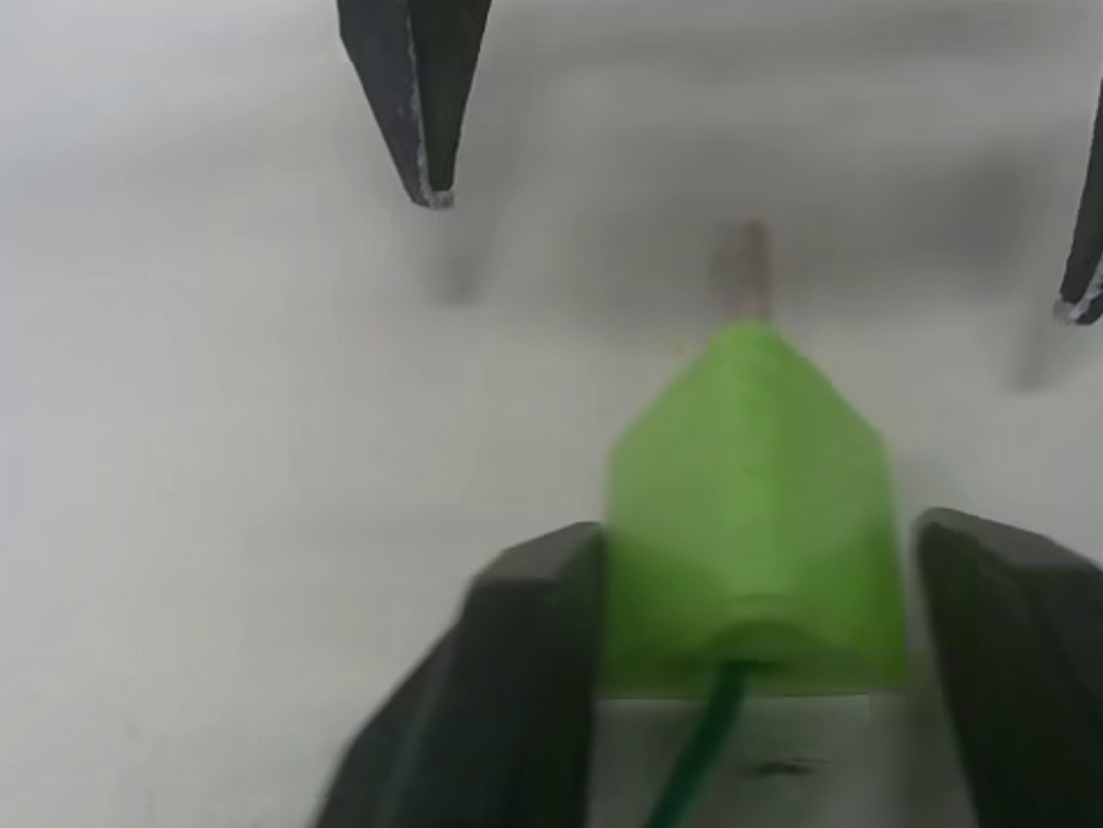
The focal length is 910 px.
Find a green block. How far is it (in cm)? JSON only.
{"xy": [754, 541], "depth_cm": 8.1}
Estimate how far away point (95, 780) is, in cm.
9.2
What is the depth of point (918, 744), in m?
0.091
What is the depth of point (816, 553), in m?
0.083
